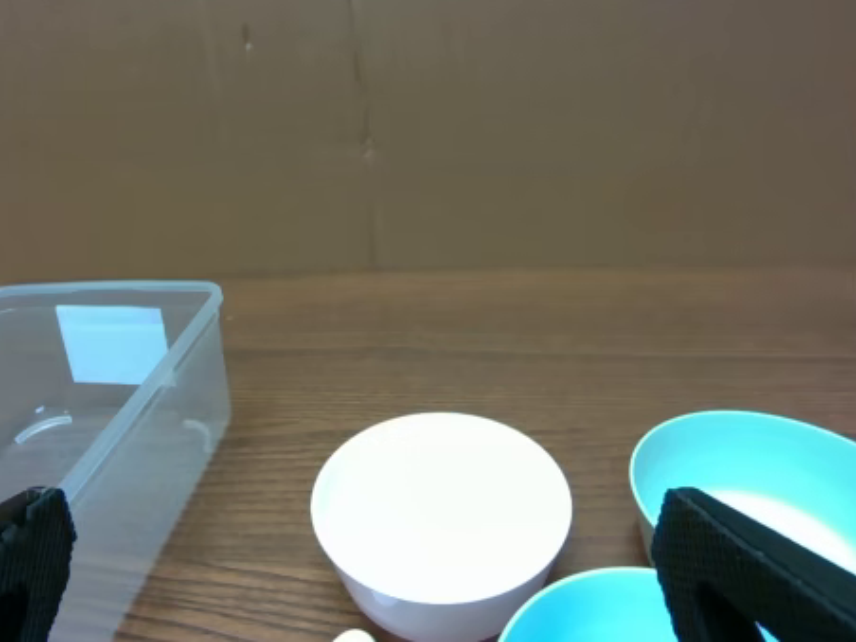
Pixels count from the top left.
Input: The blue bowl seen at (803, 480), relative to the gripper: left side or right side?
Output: right
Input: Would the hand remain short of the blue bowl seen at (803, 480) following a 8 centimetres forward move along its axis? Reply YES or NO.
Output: YES
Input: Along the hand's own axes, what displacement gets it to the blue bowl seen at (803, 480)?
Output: right 22.4 centimetres, then down 13.8 centimetres, then forward 16.9 centimetres
